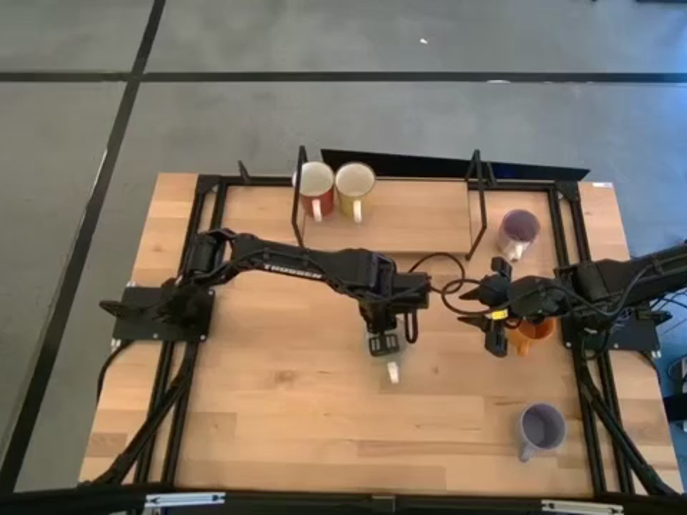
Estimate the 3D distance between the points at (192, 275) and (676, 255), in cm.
75.1
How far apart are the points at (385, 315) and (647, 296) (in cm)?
49.0
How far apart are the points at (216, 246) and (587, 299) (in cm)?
59.4
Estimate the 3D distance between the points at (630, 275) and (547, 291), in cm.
14.2
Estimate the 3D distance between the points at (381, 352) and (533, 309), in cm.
28.9
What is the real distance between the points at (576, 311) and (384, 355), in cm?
34.4
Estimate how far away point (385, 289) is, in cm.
75.6
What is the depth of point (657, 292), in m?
0.834
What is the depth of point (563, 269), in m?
0.743
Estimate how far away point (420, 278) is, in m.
0.760
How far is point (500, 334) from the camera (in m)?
0.795
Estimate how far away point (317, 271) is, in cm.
70.8
